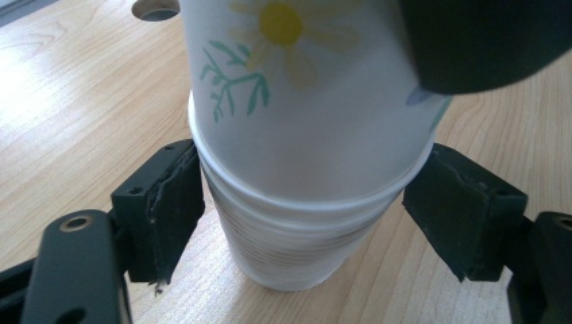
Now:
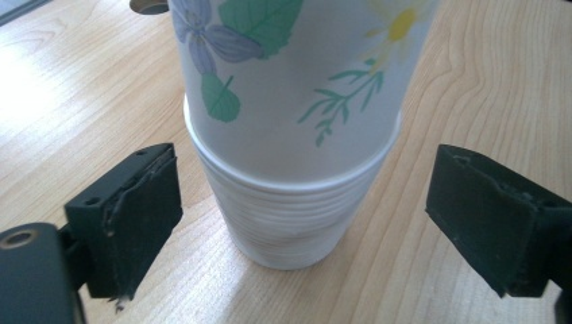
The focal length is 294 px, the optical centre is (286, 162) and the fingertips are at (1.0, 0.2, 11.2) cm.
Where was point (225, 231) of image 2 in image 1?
[226, 248]
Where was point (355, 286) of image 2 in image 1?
[356, 307]
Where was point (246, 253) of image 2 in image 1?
[246, 272]
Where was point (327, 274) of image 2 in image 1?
[327, 295]
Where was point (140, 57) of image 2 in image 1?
[142, 65]
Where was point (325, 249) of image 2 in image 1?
[327, 270]
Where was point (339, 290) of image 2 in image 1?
[340, 311]
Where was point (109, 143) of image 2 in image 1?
[109, 153]
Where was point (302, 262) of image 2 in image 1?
[303, 283]
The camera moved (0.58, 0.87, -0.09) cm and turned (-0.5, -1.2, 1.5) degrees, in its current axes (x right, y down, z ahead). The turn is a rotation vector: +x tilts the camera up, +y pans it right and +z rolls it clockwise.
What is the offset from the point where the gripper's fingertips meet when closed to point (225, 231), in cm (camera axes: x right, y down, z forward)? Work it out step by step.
In image 1: (226, 248)
Lens distortion: small
Corrected for the turn = (226, 248) rotated by (0.5, 1.2, -1.5) degrees = (235, 246)
Shift in y = 246 − 231 = 15 px
Pixels from centre = 246 − 162 = 84 px
Depth = (focal length × move down − pixels from centre × move ahead) / shift = (294 × 0.87 − 84 × (-0.09)) / 15 = (255.78 − (-7.56)) / 15 = 263.34 / 15 = 17.6 cm
Right of the camera = (x − centre x) × depth / focal length = (225 − 286) × 17.6 / 294 = -3.7 cm
Down from the camera = (y − centre y) × depth / focal length = (231 − 162) × 17.6 / 294 = 4.1 cm
Offset = (right, down, depth) − fingertips = (-3.7, 4.1, 17.6) − (1.0, 0.2, 11.2) = (-4.7, 3.9, 6.4) cm
Would closing now pinch that exact spot? no
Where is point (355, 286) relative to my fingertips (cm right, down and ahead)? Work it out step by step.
In image 1: (356, 307)
Lens distortion: small
Corrected for the turn = (356, 307) rotated by (0.5, 1.2, -1.5) degrees = (366, 303)
Shift in y = 303 − 286 = 17 px
Pixels from centre = 303 − 162 = 141 px
Depth = (focal length × move down − pixels from centre × move ahead) / shift = (294 × 0.87 − 141 × (-0.09)) / 17 = (255.78 − (-12.69)) / 17 = 268.47 / 17 = 15.8 cm
Right of the camera = (x − centre x) × depth / focal length = (355 − 286) × 15.8 / 294 = 3.7 cm
Down from the camera = (y − centre y) × depth / focal length = (286 − 162) × 15.8 / 294 = 6.7 cm
Offset = (right, down, depth) − fingertips = (3.7, 6.7, 15.8) − (1.0, 0.2, 11.2) = (2.7, 6.5, 4.6) cm
Would closing now pinch that exact spot? no
